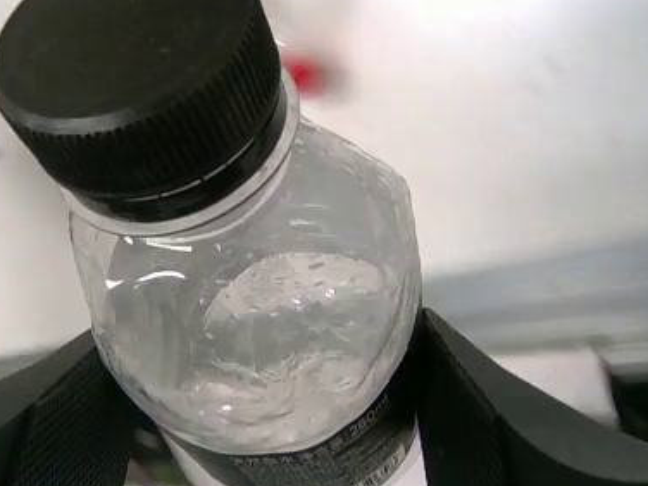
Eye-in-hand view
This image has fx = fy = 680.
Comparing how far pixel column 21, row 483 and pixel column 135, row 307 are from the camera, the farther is pixel column 135, row 307.
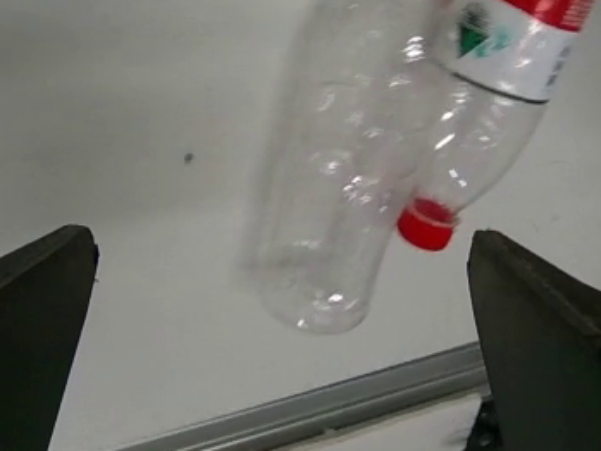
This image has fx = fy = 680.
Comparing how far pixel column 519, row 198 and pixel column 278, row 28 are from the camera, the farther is pixel column 519, row 198.
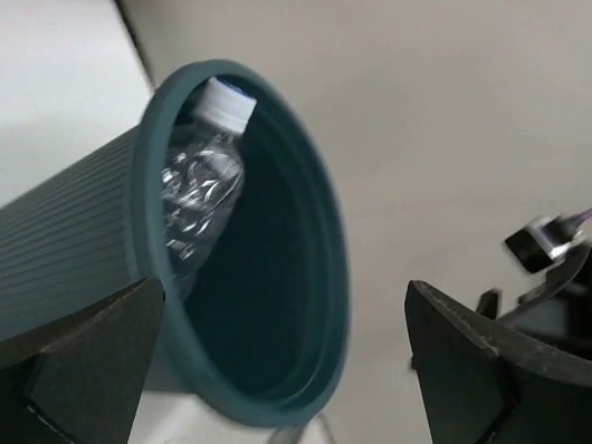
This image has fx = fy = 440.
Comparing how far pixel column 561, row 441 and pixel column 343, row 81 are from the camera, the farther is pixel column 343, row 81.
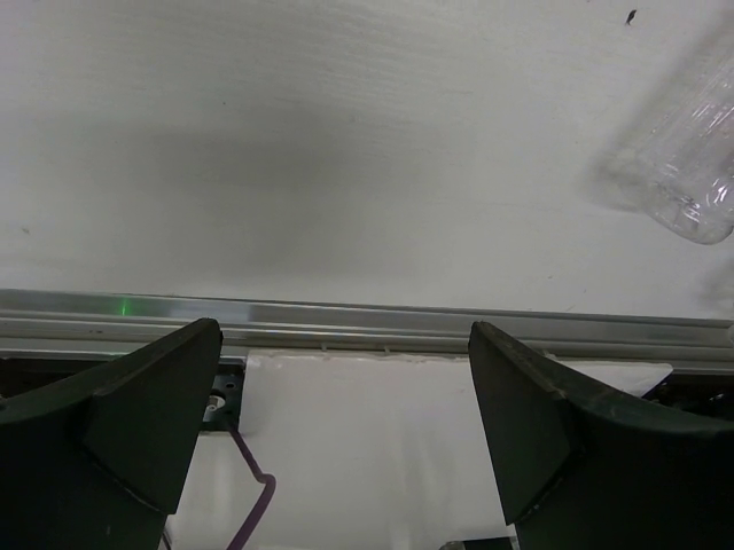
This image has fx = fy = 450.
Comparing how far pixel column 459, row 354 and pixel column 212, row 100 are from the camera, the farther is pixel column 459, row 354.
